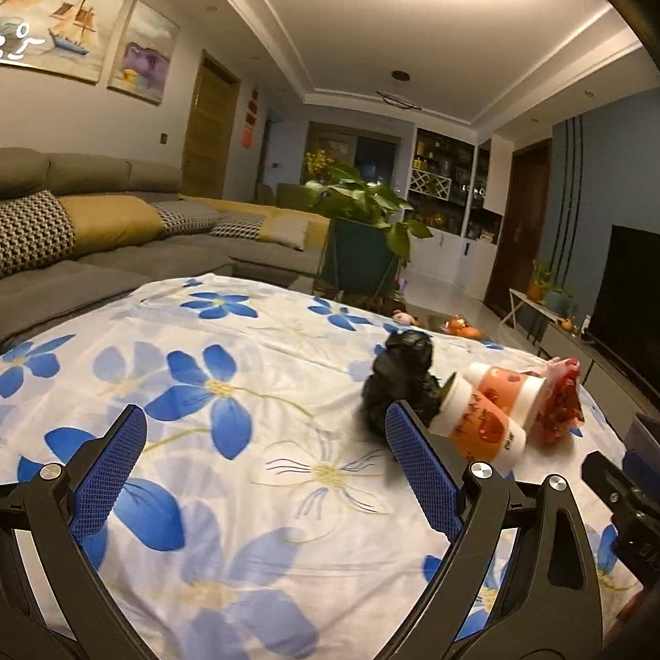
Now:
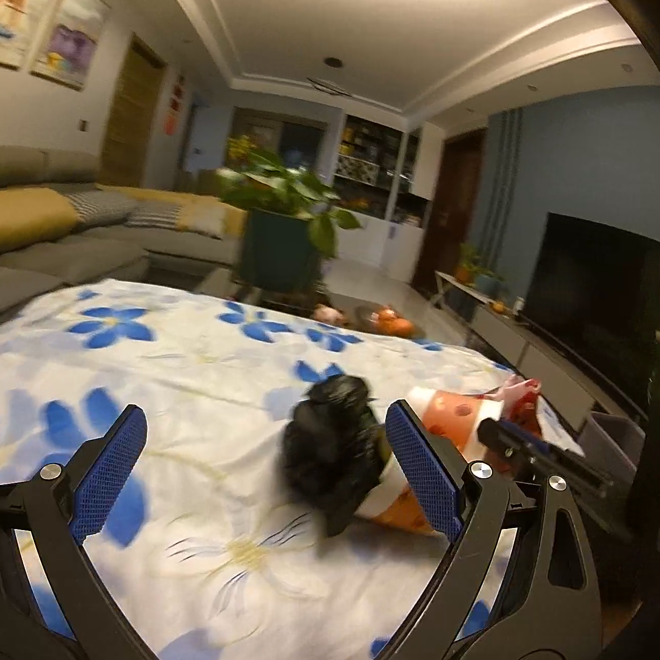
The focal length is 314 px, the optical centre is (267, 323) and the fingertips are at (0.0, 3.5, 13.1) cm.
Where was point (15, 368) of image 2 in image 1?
[138, 327]
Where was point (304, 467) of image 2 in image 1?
[379, 408]
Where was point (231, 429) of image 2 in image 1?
[321, 383]
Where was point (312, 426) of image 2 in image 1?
[387, 370]
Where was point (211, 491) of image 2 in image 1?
[303, 425]
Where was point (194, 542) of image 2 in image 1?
[287, 461]
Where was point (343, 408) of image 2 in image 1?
[412, 351]
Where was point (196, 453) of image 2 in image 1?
[293, 397]
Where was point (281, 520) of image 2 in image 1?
[358, 452]
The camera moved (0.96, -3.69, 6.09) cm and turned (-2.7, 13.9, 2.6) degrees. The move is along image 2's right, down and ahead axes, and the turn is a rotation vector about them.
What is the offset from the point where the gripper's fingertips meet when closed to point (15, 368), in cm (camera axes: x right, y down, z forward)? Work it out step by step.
Same point in image 1: (138, 327)
Lens distortion: too large to triangulate
Depth ≈ 18.9 cm
Right of the camera ≈ -20.2 cm
Down from the camera ≈ 3.6 cm
Offset = (right, down, depth) − fingertips = (-20.2, 3.6, 18.9) − (0.0, 3.5, 13.1) = (-20.2, 0.1, 5.8) cm
Between the fingers? no
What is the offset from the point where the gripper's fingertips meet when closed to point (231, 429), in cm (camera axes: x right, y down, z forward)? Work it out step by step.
Same point in image 1: (321, 383)
Lens distortion: small
Without the rotation = (321, 383) rotated by (2.7, -13.9, -2.6) degrees = (246, 366)
Disparity in y = 366 − 429 = -63 px
Pixels from centre = 366 − 323 = 43 px
Depth = (focal length × move down − pixels from centre × move ahead) / disparity = (314 × (-3.69) − 43 × 6.09) / (-63) = (-1158.66 − 261.87) / (-63) = -1420.53 / (-63) = 22.5 cm
Right of the camera ≈ -2.7 cm
Down from the camera ≈ 7.9 cm
Offset = (right, down, depth) − fingertips = (-2.7, 7.9, 22.5) − (0.0, 3.5, 13.1) = (-2.7, 4.4, 9.4) cm
Between the fingers? no
